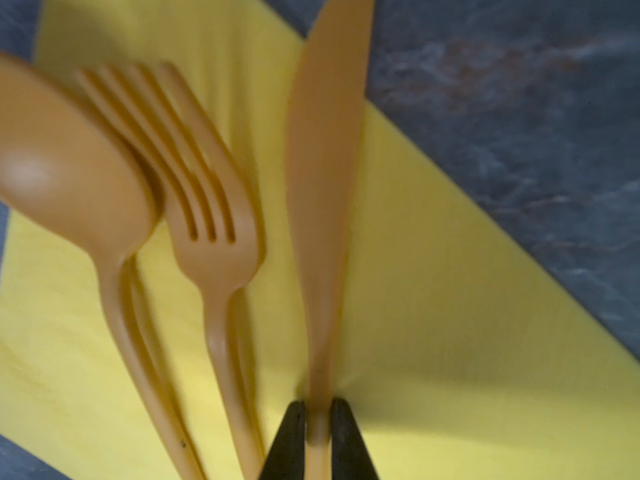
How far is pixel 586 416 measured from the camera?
78mm

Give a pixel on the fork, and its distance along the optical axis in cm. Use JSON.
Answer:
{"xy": [204, 203], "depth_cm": 6.8}

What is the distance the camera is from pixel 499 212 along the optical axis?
6.2 centimetres

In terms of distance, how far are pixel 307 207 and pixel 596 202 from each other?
54 mm

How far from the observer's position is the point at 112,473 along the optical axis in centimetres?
13.6

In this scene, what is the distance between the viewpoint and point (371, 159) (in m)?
0.061

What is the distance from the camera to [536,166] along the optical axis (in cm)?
5.7

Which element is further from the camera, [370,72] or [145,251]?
[145,251]

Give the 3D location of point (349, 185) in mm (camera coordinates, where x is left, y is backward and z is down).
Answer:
(-6, -62, -10)

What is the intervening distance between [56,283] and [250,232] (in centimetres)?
6.9

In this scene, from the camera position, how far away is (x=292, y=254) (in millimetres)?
73

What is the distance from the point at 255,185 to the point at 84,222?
0.135ft

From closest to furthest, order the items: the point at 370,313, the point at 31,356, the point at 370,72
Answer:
1. the point at 370,72
2. the point at 370,313
3. the point at 31,356

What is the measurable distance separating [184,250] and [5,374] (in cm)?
10.5

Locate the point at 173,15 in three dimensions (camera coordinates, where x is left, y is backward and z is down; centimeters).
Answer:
(2.6, -5.6, -3.8)

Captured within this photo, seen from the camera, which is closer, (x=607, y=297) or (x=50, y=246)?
(x=607, y=297)

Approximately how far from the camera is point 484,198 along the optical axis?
0.201 feet

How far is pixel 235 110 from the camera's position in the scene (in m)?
0.060

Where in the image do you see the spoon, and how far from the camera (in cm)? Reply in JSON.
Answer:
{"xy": [34, 155], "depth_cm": 6.1}

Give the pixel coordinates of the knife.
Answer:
(322, 164)
